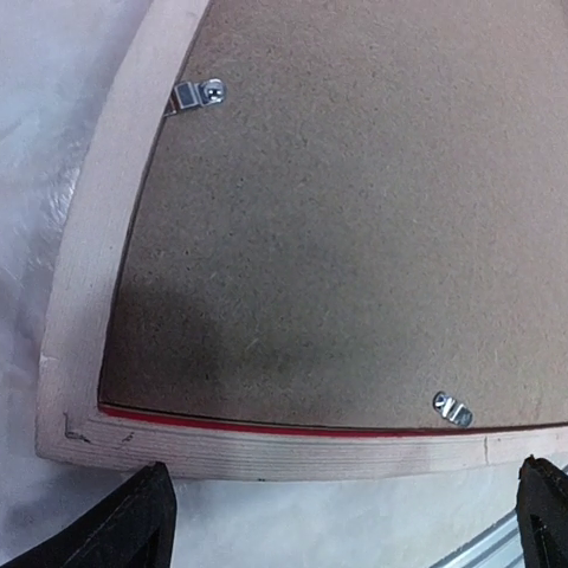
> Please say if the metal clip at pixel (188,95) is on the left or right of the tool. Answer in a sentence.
From the hand's current position, the metal clip at pixel (188,95) is to the left.
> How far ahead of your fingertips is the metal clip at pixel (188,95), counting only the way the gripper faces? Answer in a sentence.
Along where the gripper points, the separation between its tips and the metal clip at pixel (188,95) is 6.2 centimeters.
